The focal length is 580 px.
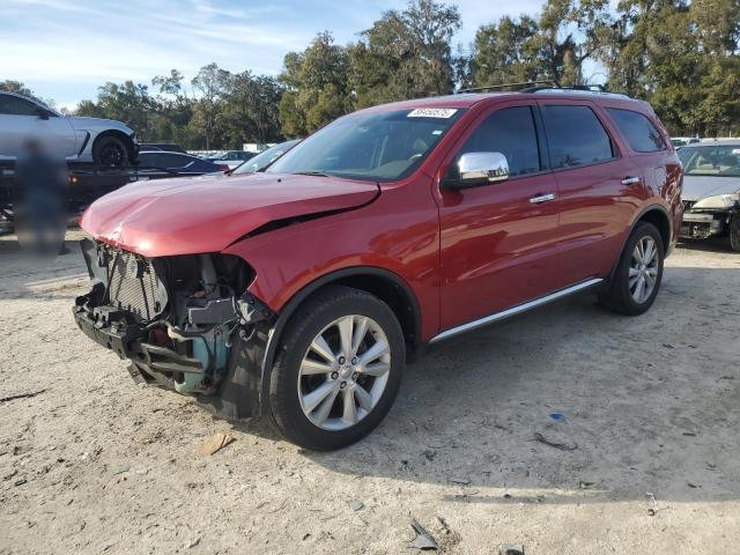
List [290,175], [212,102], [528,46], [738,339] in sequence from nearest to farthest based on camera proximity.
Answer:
[290,175]
[738,339]
[528,46]
[212,102]

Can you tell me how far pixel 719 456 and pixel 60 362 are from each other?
171 inches

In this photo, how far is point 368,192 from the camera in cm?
312

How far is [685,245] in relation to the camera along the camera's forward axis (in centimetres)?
907

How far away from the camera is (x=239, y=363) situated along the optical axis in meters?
2.76

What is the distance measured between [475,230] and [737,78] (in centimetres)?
4079

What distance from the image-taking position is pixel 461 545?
7.91 feet

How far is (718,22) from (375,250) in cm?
4418

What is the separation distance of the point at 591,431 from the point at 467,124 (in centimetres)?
196

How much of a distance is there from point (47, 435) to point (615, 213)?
4.29 meters

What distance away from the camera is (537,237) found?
3.94 m

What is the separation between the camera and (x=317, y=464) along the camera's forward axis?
118 inches

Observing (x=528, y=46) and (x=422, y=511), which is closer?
(x=422, y=511)

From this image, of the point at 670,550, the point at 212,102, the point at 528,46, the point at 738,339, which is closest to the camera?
the point at 670,550

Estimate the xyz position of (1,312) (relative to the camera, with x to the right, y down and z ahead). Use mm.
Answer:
(-3588, 344, 5652)

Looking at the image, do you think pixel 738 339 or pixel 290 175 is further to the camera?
pixel 738 339

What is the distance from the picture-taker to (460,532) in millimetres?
2482

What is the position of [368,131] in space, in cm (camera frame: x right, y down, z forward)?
(-1, -102, 403)

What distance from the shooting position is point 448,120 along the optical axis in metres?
3.65

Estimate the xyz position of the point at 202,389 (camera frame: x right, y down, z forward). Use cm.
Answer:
(-81, 54, 282)

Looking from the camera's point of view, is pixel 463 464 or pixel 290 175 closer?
pixel 463 464

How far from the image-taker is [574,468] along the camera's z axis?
9.55ft

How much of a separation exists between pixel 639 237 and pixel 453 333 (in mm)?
2471
